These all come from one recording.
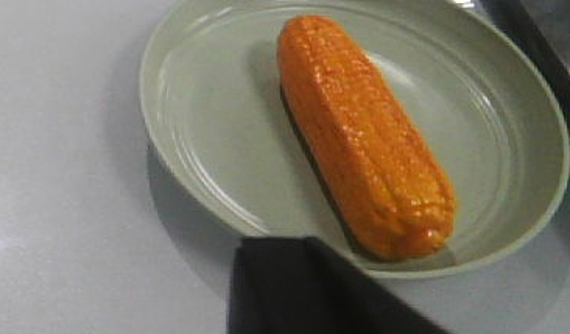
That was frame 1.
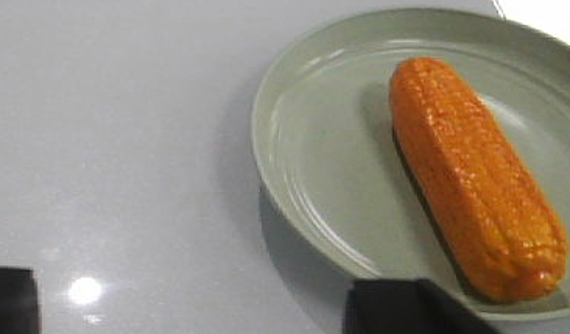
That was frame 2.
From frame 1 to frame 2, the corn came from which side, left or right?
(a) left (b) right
(a) left
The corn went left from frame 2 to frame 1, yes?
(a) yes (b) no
(a) yes
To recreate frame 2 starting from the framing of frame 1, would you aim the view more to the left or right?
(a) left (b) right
(a) left
